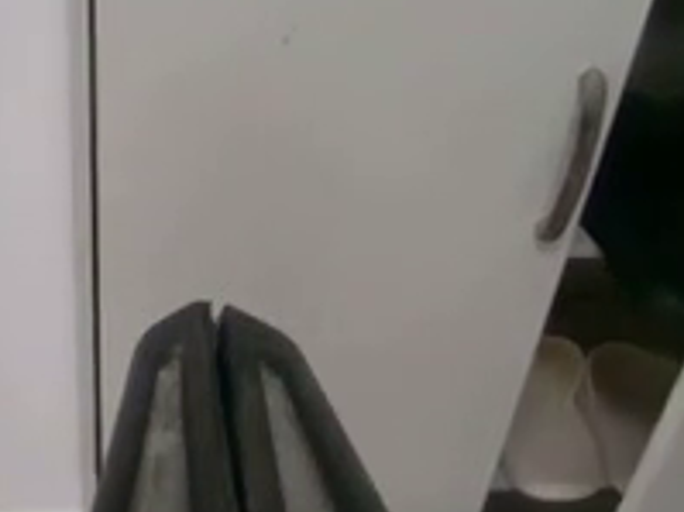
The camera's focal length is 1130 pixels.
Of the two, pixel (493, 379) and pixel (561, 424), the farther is pixel (561, 424).
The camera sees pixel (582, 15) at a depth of 48.6cm.
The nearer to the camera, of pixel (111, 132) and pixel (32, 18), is pixel (111, 132).
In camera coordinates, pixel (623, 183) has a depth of 67.8cm.
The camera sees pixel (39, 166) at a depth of 77.4cm.
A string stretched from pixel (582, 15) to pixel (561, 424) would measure 38.2cm.
